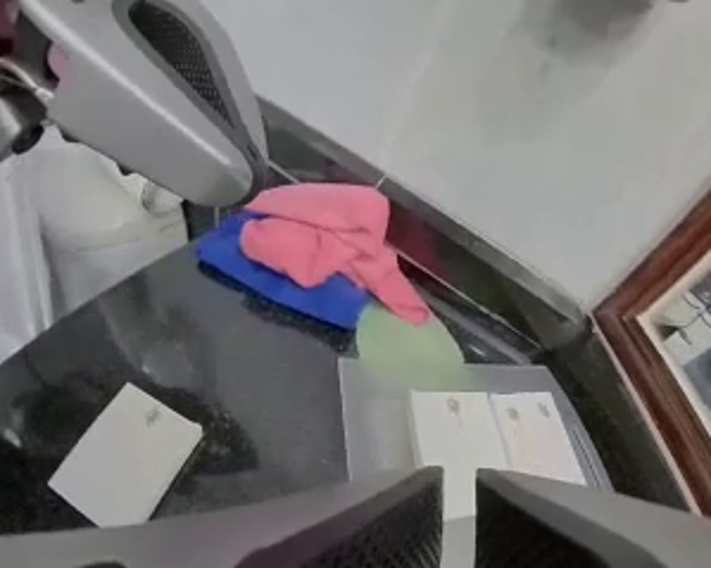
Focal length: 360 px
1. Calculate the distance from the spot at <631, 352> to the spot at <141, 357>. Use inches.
Approx. 14.6 inches.
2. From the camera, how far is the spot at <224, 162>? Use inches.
Approx. 4.8 inches.
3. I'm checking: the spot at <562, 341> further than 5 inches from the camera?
Yes.
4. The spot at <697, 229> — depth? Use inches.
Approx. 6.6 inches.
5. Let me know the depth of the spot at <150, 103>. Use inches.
Approx. 4.2 inches.
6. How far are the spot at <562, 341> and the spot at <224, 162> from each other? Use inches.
Approx. 12.1 inches.
